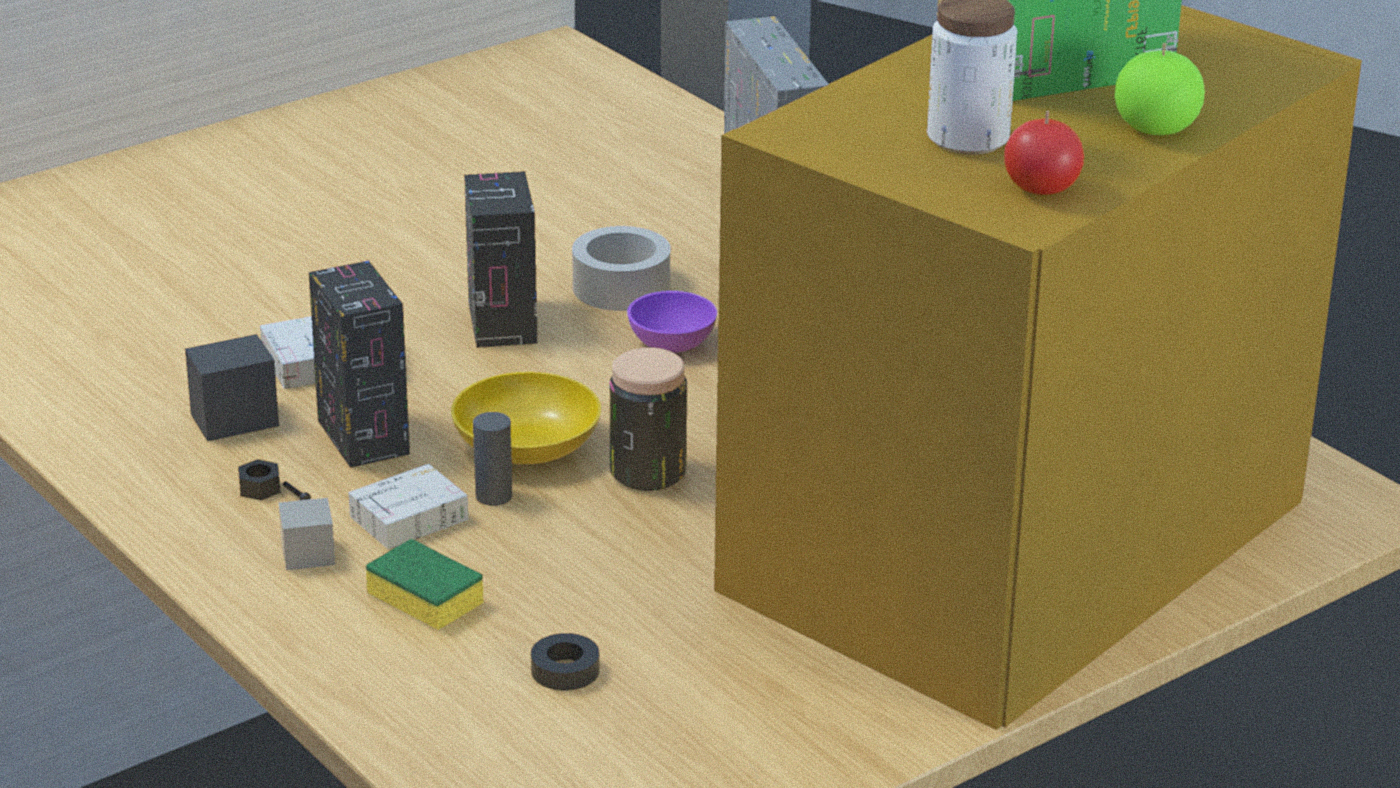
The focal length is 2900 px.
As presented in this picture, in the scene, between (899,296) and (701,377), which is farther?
(701,377)

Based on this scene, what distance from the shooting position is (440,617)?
2563mm

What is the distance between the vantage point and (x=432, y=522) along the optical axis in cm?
270.1

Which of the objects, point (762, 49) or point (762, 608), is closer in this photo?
point (762, 608)

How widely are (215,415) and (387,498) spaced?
237mm

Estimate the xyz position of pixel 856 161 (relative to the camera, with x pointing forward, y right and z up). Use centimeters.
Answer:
(236.1, 12.8, 19.0)

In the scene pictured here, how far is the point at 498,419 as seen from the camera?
2.726 meters

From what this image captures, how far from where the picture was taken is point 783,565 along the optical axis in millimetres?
2552

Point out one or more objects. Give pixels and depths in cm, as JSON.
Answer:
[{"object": "nut", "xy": [259, 479], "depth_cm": 274.8}, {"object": "box", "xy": [359, 363], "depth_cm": 275.5}]

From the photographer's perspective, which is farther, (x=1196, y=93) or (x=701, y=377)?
(x=701, y=377)

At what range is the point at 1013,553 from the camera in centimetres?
236.7

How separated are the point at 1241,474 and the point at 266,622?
89.3 centimetres

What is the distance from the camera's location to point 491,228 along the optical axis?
9.677ft

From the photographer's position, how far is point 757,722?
245.7cm

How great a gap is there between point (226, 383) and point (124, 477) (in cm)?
13.4

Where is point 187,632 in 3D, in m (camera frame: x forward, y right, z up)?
(2.607, -0.461, -0.215)

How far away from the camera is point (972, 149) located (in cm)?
236.6

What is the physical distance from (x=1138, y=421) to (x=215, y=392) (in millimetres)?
923
